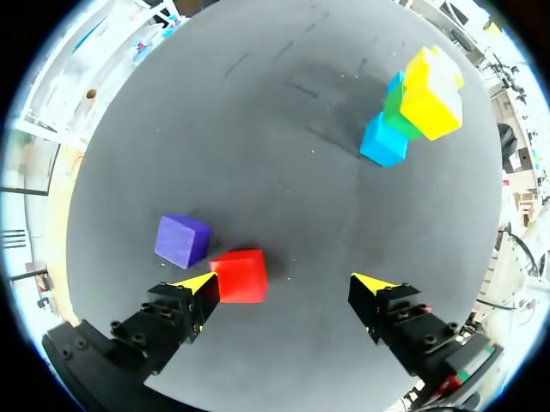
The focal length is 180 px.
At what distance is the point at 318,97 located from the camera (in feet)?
0.467

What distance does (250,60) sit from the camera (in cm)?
14.1

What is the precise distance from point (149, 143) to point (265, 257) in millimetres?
160

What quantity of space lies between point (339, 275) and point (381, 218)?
0.203 feet

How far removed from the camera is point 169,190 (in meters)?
0.137

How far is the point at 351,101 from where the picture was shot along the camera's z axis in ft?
0.471

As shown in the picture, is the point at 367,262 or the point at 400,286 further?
the point at 367,262

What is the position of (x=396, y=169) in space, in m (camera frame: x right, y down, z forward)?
(0.107, -0.038, 0.143)

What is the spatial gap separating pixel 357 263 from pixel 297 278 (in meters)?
0.053

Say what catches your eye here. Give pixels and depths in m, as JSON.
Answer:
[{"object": "purple cube", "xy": [182, 240], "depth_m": 0.108}, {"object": "red cube", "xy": [240, 275], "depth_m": 0.108}]

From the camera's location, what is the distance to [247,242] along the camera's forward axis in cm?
13.9

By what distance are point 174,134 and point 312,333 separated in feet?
0.747

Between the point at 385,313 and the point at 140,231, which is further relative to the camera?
the point at 140,231

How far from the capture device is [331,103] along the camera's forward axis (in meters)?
0.143

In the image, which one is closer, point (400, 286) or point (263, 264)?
point (400, 286)

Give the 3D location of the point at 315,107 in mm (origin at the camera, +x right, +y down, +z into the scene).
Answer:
(29, -92, 142)

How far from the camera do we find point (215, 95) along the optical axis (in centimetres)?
13.9

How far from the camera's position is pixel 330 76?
0.143 meters
